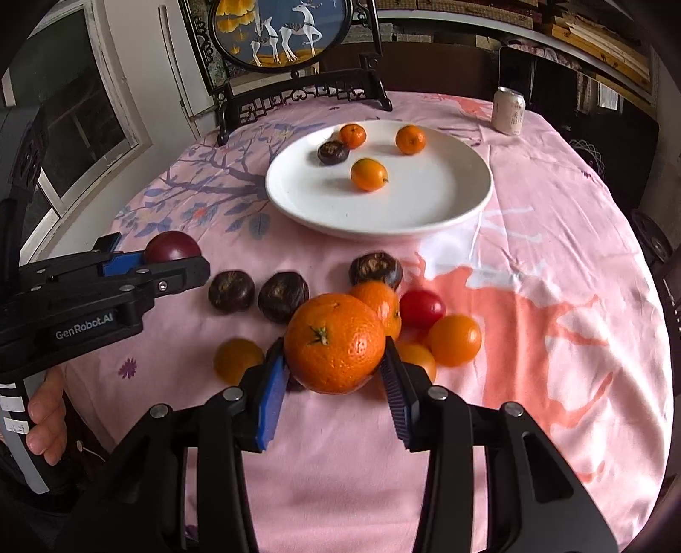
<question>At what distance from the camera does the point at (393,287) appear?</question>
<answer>Depth: 0.193 meters.</answer>
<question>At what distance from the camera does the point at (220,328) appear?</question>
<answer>Depth: 0.202 meters.</answer>
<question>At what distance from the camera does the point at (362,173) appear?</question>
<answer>Depth: 0.255 meters.</answer>
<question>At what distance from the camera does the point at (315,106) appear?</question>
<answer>Depth: 0.547 meters.</answer>
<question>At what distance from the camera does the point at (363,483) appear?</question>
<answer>Depth: 0.120 meters.</answer>
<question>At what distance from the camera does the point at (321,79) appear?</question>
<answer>Depth: 0.470 meters.</answer>
